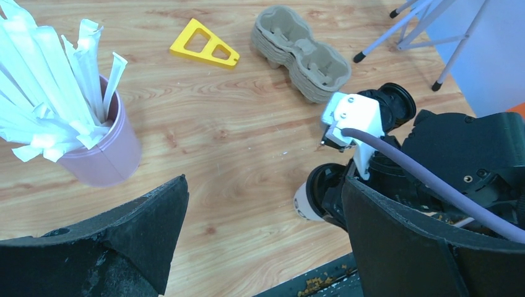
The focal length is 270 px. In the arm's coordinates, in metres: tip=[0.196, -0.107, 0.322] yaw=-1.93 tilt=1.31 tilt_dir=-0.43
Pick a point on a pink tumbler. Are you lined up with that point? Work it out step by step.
Pink tumbler: pixel (103, 165)
Spot straight below the gripper: (214, 236)
Error right in the image ≈ -0.154 m
Error up in the image ≈ 0.071 m
Image right, in the arm's axes = (cos(yaw), sin(yaw)) = (cos(-1.93), sin(-1.93)) = (-0.352, -0.936)
Image up, in the arm's axes = (-sin(yaw), cos(yaw)) = (0.936, -0.352)
Move = error right * image right + error up * image up = -0.154 * (-0.352, -0.936) + 0.071 * (0.936, -0.352) = (0.121, 0.119) m
Goal = tip + move = (0.196, -0.107) + (0.121, 0.119) = (0.317, 0.012) m
Distance to move = sqrt(0.121^2 + 0.119^2) = 0.170 m
Lined up (within 0.02 m)? 0.170 >= 0.02, so no
